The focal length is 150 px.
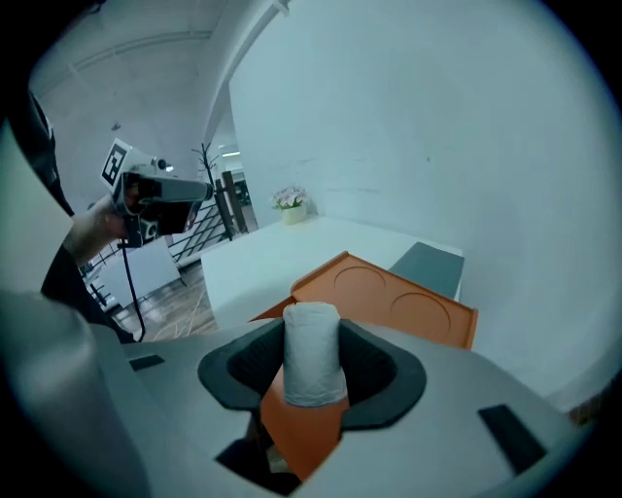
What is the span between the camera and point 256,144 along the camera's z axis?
996 millimetres

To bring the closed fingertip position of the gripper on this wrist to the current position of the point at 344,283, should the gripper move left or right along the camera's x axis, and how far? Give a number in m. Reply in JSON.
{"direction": "right", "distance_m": 0.058}

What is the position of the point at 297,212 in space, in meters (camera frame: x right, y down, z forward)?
(-0.077, -0.176, 0.714)

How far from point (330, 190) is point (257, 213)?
3.677 ft

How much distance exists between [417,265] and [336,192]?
476 millimetres

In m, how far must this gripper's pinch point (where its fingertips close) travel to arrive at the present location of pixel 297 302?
0.122

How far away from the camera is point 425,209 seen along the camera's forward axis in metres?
0.409

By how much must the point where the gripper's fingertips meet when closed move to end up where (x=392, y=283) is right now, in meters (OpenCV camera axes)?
(0.134, 0.004, 0.110)

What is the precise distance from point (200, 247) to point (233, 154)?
336.2cm

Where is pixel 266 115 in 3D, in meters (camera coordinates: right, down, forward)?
(-0.310, -0.884, 0.757)

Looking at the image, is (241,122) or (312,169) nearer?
(312,169)

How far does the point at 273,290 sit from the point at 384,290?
9.80 inches

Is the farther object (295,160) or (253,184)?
(253,184)

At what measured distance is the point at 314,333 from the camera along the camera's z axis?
8.9 centimetres

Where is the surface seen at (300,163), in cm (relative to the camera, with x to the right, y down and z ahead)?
(-7.0, -46.5, 74.6)

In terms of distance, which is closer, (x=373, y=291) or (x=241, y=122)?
(x=373, y=291)

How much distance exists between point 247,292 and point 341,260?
0.809ft

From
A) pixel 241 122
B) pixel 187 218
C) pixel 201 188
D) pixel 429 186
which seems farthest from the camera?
pixel 241 122

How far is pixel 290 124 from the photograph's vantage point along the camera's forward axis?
66.7 cm

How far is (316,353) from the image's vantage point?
82 mm

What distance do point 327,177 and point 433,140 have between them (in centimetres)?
46.4

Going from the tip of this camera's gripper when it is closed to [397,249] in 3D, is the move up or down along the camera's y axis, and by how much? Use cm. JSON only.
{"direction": "up", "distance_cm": 4.8}

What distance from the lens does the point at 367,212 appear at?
58.4cm

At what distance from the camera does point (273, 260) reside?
18.08 inches

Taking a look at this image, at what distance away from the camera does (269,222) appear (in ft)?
4.540

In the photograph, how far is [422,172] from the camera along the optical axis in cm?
36.8

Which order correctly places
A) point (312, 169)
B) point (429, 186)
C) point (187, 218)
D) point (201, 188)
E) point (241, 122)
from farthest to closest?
point (241, 122) → point (312, 169) → point (429, 186) → point (187, 218) → point (201, 188)
